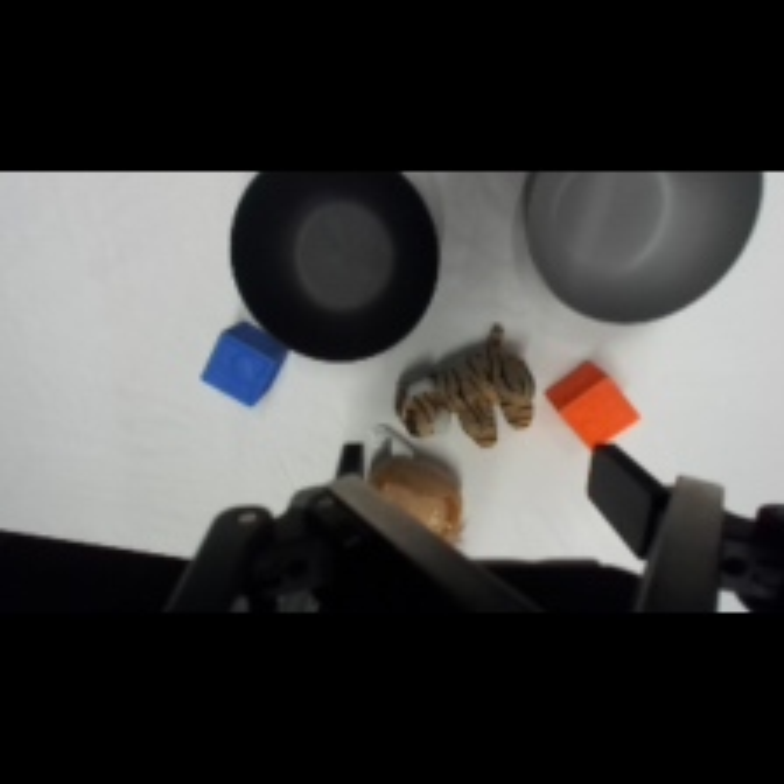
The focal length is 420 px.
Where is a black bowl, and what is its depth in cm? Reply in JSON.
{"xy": [334, 260], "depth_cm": 41.0}
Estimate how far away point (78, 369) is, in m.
0.46
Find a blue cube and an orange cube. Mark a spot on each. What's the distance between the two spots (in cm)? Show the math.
Blue cube: pixel (243, 365), depth ≈ 39.8 cm
Orange cube: pixel (593, 404), depth ≈ 40.1 cm
Gap across the image ≈ 33.2 cm
Depth gap = 40.1 - 39.8 = 0.3 cm
Total distance = √(gap across the image² + depth gap²) = √(33.2² + 0.3²) = 33.2 cm
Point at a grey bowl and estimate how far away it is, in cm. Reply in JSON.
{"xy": [642, 239], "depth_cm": 39.2}
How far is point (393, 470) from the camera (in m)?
0.42
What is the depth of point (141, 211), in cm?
40.2
